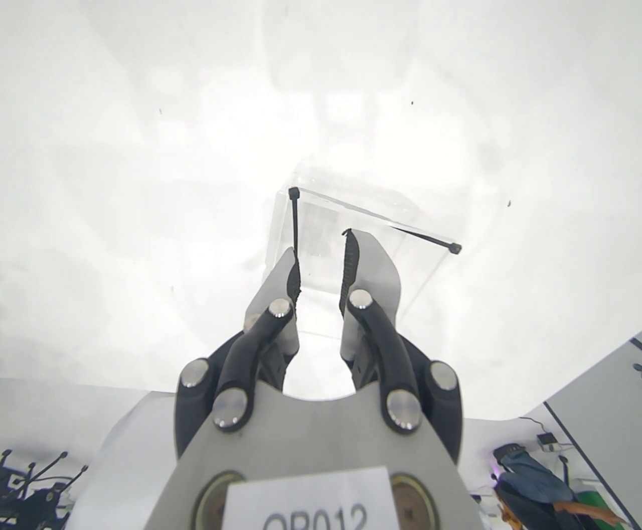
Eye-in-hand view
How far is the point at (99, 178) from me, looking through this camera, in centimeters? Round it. Its depth is about 14 cm.
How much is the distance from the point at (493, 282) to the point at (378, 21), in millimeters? Somewhere around 189 mm.
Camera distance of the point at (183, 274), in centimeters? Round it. The point at (183, 274) sits about 18 cm away.
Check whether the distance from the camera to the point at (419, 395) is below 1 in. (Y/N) N
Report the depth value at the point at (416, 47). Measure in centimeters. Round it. I'd estimate 10 cm.
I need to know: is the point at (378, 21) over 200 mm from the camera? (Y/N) N
